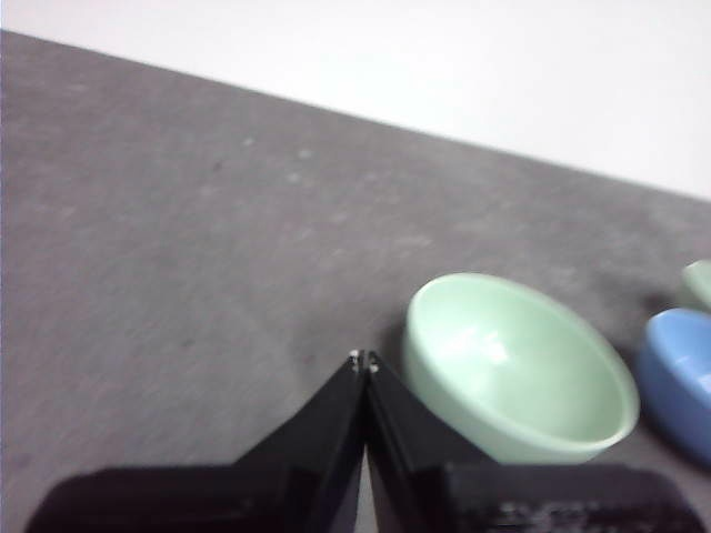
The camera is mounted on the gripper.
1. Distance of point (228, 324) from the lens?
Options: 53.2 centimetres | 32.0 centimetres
32.0 centimetres
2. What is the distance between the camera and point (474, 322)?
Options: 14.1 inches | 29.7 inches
14.1 inches
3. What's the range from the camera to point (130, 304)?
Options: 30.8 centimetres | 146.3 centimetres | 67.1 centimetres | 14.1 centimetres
30.8 centimetres
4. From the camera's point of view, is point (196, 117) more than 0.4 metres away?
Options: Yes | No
Yes
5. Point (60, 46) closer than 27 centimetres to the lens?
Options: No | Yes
No
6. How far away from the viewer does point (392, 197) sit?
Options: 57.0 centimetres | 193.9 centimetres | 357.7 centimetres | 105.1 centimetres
57.0 centimetres
